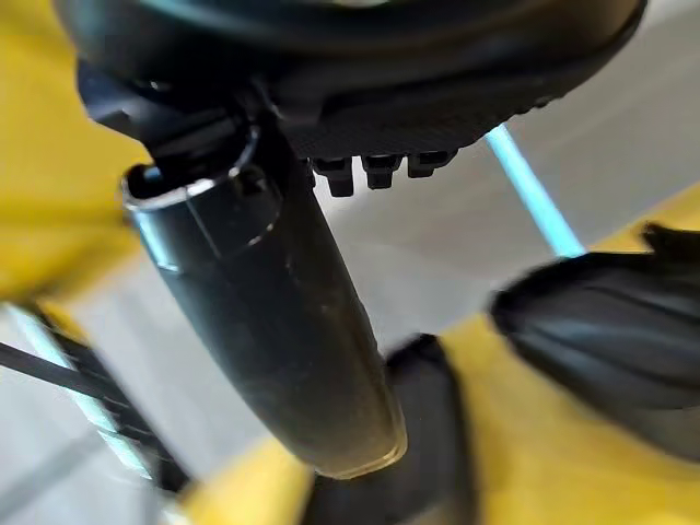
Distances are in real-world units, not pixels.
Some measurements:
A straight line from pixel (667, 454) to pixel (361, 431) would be 0.228 metres long.
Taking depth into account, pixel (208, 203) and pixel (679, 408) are 0.261 metres apart.
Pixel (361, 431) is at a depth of 0.087 metres.
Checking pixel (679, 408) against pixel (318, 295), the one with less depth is pixel (318, 295).
